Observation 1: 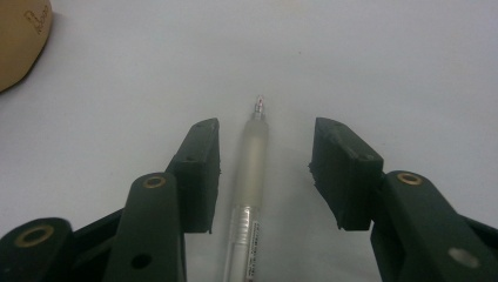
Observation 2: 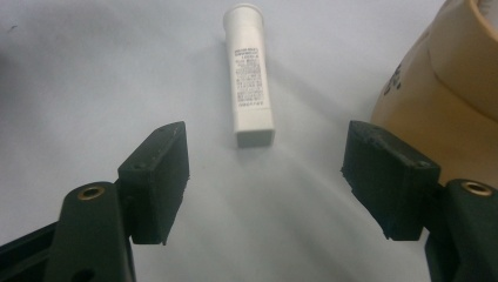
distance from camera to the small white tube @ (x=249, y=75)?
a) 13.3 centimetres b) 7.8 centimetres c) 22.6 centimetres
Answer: a
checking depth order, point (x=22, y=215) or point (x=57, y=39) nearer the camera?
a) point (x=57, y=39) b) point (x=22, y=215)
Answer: b
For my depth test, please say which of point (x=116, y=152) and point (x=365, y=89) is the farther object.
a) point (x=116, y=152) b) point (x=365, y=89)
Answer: b
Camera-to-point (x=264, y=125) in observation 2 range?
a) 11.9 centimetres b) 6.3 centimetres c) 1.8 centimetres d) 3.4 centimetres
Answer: a
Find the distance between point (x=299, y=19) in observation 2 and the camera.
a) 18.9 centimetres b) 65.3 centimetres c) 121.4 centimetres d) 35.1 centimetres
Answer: a
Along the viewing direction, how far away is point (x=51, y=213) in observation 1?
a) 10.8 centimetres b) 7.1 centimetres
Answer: a
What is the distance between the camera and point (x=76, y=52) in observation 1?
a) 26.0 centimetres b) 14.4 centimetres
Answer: b
